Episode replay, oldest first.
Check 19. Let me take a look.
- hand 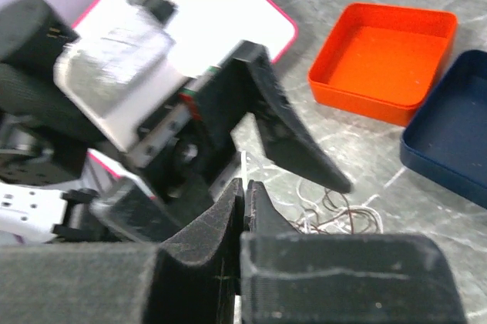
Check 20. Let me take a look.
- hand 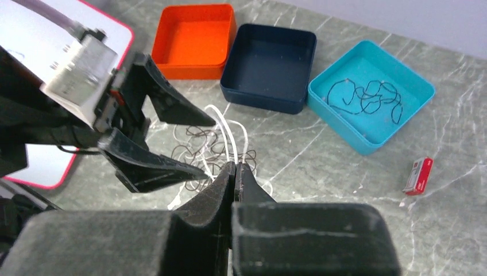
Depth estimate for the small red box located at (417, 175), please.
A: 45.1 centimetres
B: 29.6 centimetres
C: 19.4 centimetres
A
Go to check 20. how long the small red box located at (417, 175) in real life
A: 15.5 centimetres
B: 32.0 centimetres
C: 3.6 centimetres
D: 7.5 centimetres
D
